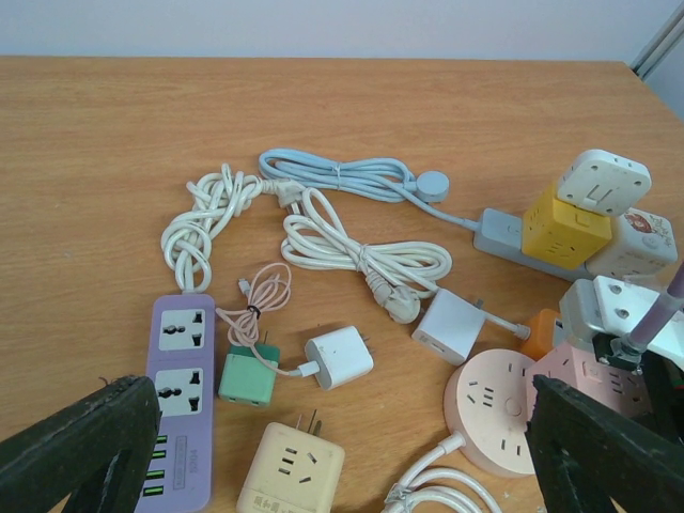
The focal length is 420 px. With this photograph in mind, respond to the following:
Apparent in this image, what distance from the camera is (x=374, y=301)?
0.410m

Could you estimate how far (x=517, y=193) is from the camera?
529 millimetres

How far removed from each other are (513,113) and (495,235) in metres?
0.277

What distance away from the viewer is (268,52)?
0.599 m

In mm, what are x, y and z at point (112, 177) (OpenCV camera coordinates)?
(-239, -80, 439)

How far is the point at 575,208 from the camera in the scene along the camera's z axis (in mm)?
400

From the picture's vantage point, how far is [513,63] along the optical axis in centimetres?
70.2

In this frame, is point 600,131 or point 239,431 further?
point 600,131

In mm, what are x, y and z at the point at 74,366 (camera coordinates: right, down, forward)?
(-212, 90, 332)

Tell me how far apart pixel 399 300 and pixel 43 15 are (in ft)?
1.745

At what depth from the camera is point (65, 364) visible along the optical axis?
331 millimetres

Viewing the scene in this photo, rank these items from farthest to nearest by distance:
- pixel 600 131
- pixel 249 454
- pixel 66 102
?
1. pixel 600 131
2. pixel 66 102
3. pixel 249 454

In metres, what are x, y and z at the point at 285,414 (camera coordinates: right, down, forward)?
(-0.043, 0.131, 0.339)

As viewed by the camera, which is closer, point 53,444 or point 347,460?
point 53,444

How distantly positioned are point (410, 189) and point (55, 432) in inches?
17.05

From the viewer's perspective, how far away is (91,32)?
520 mm

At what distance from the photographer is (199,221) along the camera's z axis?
39.8cm

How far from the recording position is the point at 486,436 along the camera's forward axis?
0.328m

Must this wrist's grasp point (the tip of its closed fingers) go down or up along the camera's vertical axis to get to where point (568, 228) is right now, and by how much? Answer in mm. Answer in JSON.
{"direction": "up", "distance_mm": 58}

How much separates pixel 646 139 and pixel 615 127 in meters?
0.050

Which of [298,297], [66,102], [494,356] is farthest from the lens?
[66,102]

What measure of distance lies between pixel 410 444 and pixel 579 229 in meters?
0.249

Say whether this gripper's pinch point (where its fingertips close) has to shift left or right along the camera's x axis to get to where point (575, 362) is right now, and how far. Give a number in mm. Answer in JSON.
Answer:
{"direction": "right", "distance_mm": 166}

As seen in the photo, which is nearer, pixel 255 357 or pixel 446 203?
pixel 255 357

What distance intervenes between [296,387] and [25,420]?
7.95 inches

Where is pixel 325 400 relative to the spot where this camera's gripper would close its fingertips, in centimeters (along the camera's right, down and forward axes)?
(-1.2, 8.9, 25.5)

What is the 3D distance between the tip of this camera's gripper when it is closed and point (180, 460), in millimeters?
242
